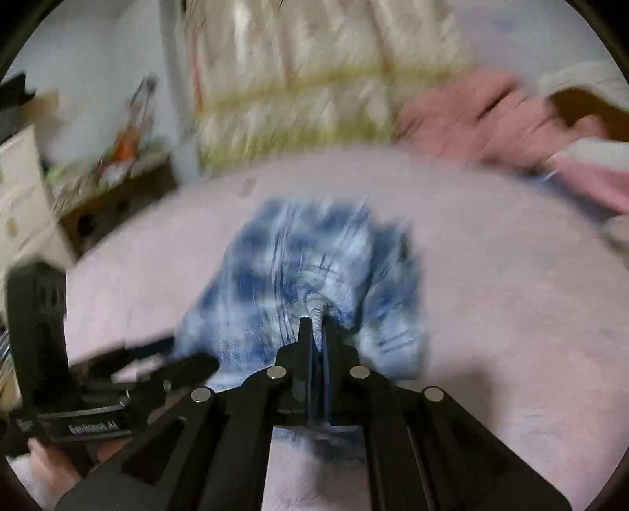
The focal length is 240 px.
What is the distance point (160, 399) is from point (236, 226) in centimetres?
46.4

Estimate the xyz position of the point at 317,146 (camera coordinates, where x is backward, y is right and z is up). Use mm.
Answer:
(-1159, 21, 610)

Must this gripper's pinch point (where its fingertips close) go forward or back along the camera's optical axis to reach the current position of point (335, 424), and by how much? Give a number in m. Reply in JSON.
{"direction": "back", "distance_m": 0.064}

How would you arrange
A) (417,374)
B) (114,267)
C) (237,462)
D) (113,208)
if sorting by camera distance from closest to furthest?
(237,462), (417,374), (114,267), (113,208)

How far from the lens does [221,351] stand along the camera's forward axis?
15.0 centimetres

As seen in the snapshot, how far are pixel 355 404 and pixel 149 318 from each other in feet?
1.201

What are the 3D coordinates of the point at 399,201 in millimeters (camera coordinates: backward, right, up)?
(-475, 182, 129)

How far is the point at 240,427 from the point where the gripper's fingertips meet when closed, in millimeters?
80

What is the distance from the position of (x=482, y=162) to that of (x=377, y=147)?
0.536m

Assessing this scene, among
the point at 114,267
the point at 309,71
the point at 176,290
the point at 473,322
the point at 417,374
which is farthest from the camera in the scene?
the point at 309,71

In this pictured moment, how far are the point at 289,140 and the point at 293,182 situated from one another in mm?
595

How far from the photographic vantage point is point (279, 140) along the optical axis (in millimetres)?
1180

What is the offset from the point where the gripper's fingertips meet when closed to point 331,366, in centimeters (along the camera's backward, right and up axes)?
(4.3, 0.6, -0.3)

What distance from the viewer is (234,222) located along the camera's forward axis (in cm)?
55.5

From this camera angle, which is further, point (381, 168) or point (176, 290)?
point (381, 168)

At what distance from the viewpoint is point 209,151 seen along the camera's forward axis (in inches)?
46.98

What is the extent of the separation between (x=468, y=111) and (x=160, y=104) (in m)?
1.888

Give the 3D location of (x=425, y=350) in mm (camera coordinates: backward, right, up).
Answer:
(-196, 104, -81)

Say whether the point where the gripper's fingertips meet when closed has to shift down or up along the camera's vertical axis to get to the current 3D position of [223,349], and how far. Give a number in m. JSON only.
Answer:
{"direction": "down", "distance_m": 0.023}

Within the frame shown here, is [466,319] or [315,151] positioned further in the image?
[315,151]

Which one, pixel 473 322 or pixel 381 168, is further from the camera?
pixel 381 168

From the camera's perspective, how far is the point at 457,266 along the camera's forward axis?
277mm

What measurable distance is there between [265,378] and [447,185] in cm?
61.5

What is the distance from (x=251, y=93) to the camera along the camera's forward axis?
1027mm

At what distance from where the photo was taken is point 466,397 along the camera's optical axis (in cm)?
14.4

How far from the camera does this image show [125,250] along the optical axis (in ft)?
1.986

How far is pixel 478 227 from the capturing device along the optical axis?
340mm
